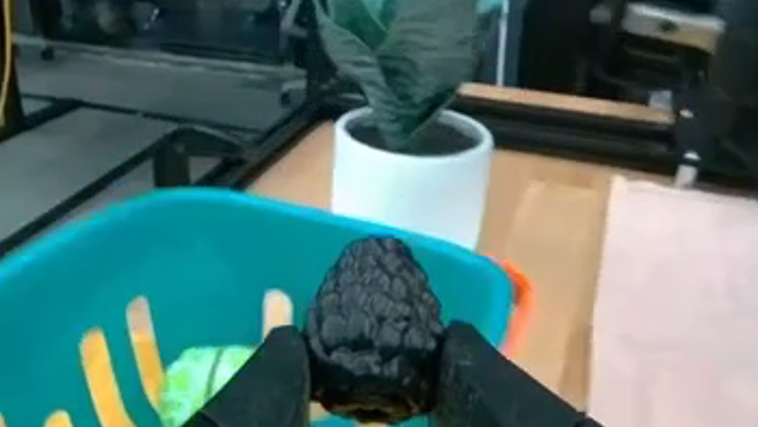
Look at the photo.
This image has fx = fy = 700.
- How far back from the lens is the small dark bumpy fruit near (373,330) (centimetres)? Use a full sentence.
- The small dark bumpy fruit near (373,330) has a depth from the camera of 9.5 cm.
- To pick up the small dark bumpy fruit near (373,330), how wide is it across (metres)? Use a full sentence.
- Side to side, the width of the small dark bumpy fruit near (373,330) is about 0.019 m.
